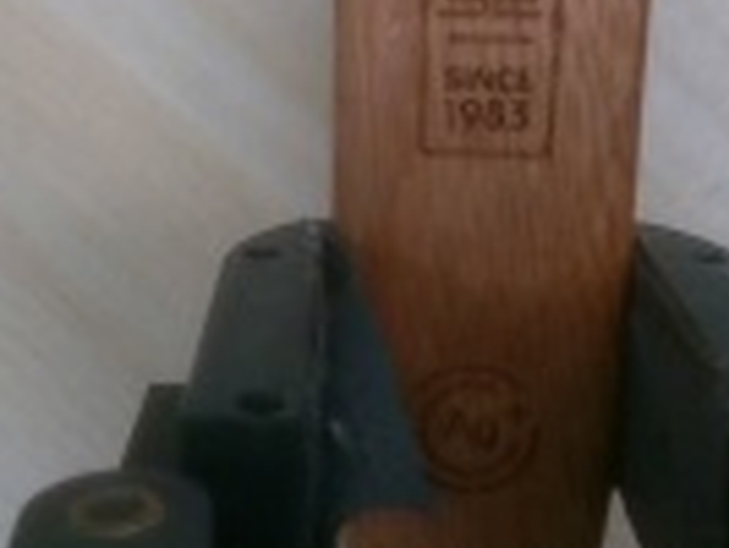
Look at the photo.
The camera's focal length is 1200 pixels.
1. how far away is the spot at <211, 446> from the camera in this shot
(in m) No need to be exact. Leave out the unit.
0.07
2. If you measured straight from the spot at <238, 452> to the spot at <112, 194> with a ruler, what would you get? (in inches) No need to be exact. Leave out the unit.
3
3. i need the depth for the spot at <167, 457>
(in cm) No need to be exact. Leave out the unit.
8
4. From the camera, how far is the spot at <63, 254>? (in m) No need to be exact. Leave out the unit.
0.15
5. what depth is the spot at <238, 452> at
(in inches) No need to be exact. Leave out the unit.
3
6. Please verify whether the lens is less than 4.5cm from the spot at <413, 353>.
no
